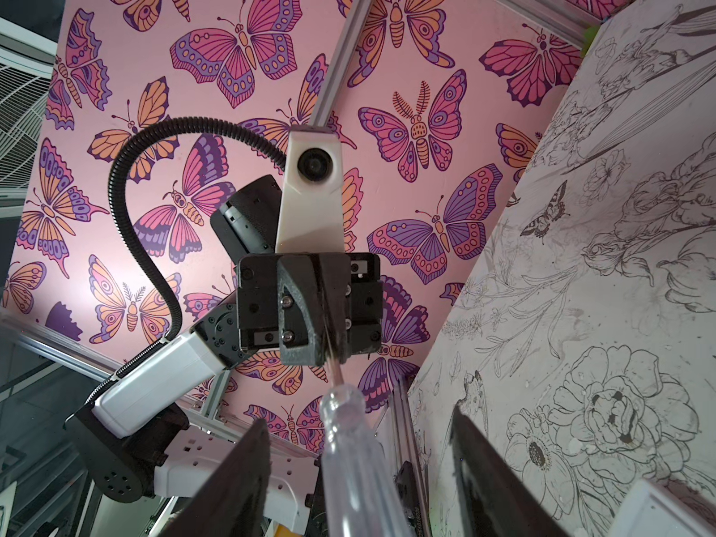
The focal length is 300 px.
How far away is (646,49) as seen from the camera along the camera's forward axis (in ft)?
1.171

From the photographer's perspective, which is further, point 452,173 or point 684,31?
point 452,173

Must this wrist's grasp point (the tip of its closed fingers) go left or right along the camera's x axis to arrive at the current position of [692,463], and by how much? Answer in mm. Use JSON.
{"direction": "right", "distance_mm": 201}

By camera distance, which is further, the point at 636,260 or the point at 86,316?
the point at 86,316

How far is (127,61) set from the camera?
597 millimetres

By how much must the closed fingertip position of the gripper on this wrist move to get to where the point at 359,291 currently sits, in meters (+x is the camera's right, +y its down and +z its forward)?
(0.002, -0.033, 0.126)

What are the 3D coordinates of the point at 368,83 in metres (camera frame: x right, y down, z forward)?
(0.021, -0.337, 0.580)

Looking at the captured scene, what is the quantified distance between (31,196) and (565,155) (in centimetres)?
104.6

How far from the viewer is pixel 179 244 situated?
67.1 cm

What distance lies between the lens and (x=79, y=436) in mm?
339

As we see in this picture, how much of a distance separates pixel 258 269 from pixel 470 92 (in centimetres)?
57.0

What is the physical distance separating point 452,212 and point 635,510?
1.655 ft

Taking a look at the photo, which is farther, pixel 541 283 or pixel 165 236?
pixel 165 236

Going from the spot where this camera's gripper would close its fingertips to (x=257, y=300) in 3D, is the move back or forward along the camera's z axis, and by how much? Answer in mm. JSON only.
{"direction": "forward", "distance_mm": 111}

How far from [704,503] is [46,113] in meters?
1.053

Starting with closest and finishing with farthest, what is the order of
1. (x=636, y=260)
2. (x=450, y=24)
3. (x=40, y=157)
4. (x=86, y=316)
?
1. (x=636, y=260)
2. (x=450, y=24)
3. (x=40, y=157)
4. (x=86, y=316)

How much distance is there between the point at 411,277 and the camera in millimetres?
660

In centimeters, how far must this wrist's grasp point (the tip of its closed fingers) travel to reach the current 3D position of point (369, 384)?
66.2

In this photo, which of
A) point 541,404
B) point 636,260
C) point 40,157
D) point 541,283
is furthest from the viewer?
point 40,157

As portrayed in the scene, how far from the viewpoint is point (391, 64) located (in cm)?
57.2

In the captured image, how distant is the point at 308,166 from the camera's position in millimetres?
188

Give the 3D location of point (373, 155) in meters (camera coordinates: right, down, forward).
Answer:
(0.031, -0.216, 0.608)

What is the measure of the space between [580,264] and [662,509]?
0.697 ft

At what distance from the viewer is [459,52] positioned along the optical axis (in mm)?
562

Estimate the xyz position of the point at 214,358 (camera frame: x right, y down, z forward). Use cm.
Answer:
(-14.5, 8.5, 30.9)

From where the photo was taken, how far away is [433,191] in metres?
0.618

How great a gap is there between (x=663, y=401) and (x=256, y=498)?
0.268m
